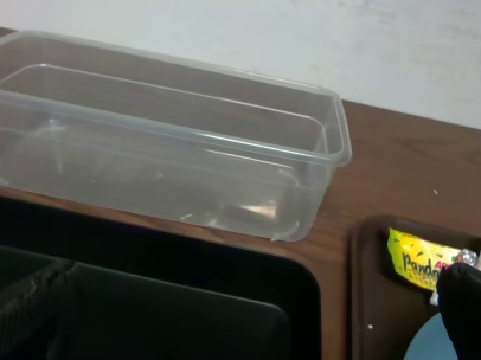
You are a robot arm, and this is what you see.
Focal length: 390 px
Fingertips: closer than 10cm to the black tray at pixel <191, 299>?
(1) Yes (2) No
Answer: 2
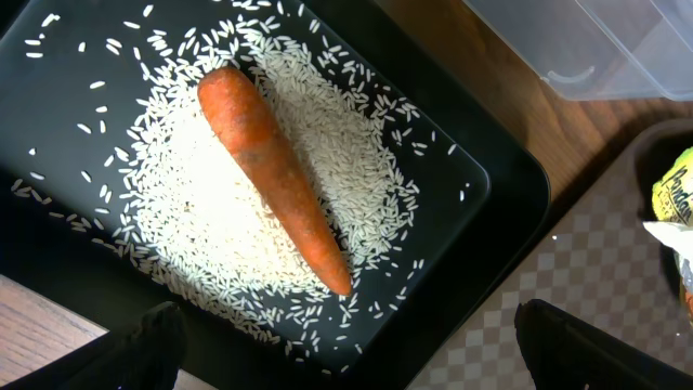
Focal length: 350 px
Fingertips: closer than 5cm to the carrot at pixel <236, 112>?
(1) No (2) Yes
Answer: 1
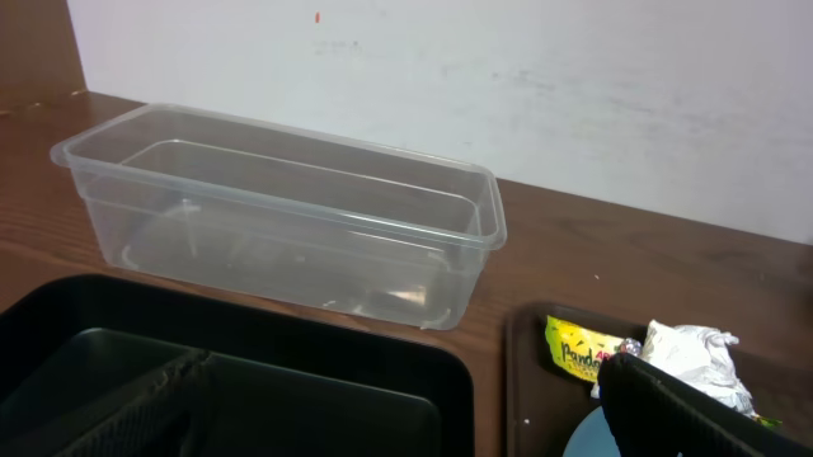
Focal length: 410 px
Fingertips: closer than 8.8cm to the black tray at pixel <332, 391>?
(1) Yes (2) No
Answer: 2
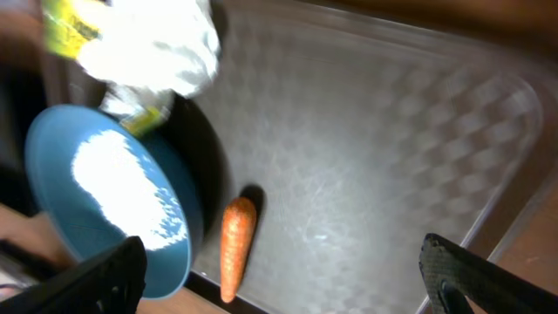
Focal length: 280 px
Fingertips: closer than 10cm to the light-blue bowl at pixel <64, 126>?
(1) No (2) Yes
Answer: 1
